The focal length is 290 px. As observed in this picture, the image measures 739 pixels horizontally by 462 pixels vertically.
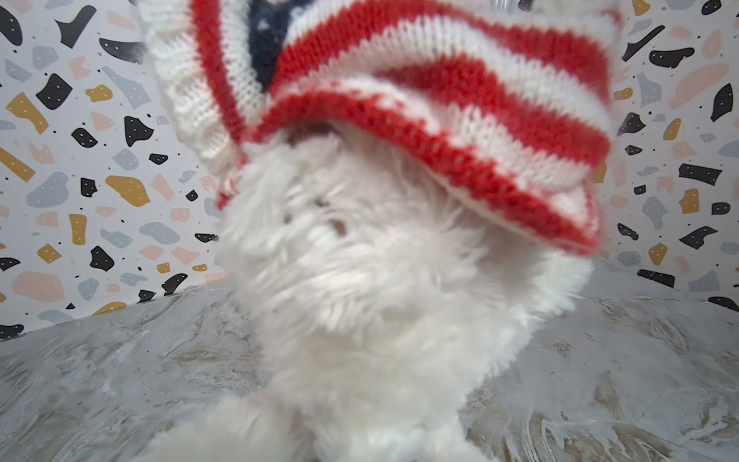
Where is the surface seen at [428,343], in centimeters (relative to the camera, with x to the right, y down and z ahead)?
(1.3, 2.3, 6.3)

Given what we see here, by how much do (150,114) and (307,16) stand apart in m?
0.56

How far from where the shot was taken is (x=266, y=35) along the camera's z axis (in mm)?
84

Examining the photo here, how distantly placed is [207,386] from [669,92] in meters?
0.88

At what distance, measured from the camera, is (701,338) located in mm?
408

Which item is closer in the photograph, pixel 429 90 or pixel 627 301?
pixel 429 90

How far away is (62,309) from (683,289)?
44.60 inches

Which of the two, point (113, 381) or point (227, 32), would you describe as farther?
point (113, 381)

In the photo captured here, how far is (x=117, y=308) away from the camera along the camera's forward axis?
1.757 feet

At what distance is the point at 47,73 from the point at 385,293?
62.4cm

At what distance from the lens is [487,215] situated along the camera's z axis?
2.40 inches

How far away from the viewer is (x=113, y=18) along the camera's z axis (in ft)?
1.48

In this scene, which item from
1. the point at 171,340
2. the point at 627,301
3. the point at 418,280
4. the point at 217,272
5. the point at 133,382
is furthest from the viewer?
the point at 217,272

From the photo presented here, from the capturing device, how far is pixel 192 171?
0.55 meters

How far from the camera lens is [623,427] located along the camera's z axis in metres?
0.30

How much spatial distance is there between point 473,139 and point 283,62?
0.05m

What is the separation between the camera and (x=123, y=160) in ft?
1.61

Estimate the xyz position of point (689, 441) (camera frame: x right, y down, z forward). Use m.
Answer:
(0.320, 0.196, 0.284)

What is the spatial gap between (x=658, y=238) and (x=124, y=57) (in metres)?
0.98

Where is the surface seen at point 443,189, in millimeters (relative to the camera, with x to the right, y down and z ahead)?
(15, -7, 60)

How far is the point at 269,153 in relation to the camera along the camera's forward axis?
0.07 metres

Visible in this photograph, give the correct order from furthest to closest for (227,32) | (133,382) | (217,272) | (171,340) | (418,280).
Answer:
(217,272), (171,340), (133,382), (227,32), (418,280)
